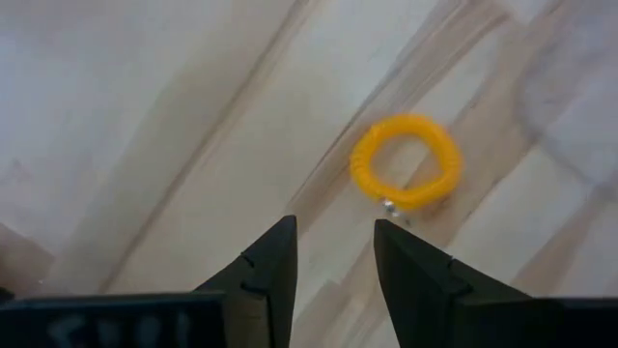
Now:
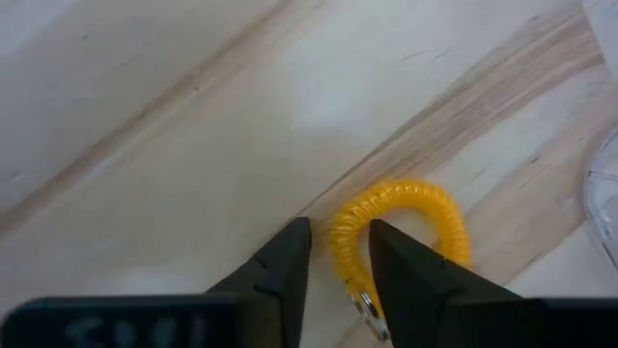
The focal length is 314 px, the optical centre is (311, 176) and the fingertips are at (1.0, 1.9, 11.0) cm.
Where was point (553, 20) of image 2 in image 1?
[454, 0]
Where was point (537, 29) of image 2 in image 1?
[445, 11]
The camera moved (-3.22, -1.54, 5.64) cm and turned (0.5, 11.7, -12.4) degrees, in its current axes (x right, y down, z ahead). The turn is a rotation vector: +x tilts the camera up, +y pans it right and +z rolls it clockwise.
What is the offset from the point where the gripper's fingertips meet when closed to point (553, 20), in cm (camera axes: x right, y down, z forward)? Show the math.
In image 1: (454, 0)
Lens distortion: small
With the camera's turn undone = (454, 0) rotated by (-0.5, -11.7, 12.4) degrees = (413, 42)
Shift in x = 413 - 553 = -140 px
Pixels from centre = 413 - 311 = 102 px
Depth = (focal length · move right - pixels from centre · move ahead) / shift = (314 · (-3.22) - 102 · 5.64) / (-140) = (-1011.08 - 575.28) / (-140) = -1586.36 / (-140) = 11.3 cm
Right of the camera = (x - centre x) · depth / focal length = (553 - 311) · 11.3 / 314 = 8.7 cm
Down from the camera = (y - centre y) · depth / focal length = (20 - 176) · 11.3 / 314 = -5.6 cm
Offset = (right, down, depth) - fingertips = (8.7, -5.6, 11.3) - (1.0, 1.9, 11.0) = (7.7, -7.5, 0.3) cm
If I closed now, would that point be between the fingertips? no
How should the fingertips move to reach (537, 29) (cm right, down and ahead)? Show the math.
In image 1: (445, 11)
Lens distortion: small
With the camera's turn undone = (445, 11) rotated by (-0.5, -11.7, 12.4) degrees = (403, 50)
Shift in x = 403 - 537 = -134 px
Pixels from centre = 403 - 311 = 92 px
Depth = (focal length · move right - pixels from centre · move ahead) / shift = (314 · (-3.22) - 92 · 5.64) / (-134) = (-1011.08 - 518.88) / (-134) = -1529.96 / (-134) = 11.4 cm
Right of the camera = (x - centre x) · depth / focal length = (537 - 311) · 11.4 / 314 = 8.2 cm
Down from the camera = (y - centre y) · depth / focal length = (29 - 176) · 11.4 / 314 = -5.3 cm
Offset = (right, down, depth) - fingertips = (8.2, -5.3, 11.4) - (1.0, 1.9, 11.0) = (7.2, -7.2, 0.4) cm
If I closed now, would that point be between the fingertips? no
